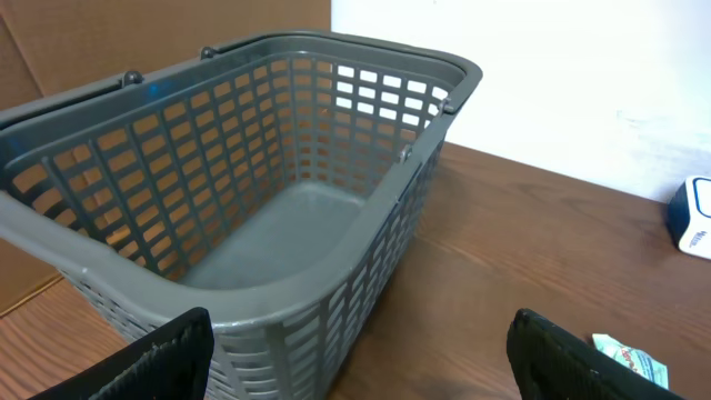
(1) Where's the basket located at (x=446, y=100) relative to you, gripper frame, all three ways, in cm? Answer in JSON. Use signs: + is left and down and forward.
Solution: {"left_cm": -8.0, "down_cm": -0.9, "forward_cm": 26.6}
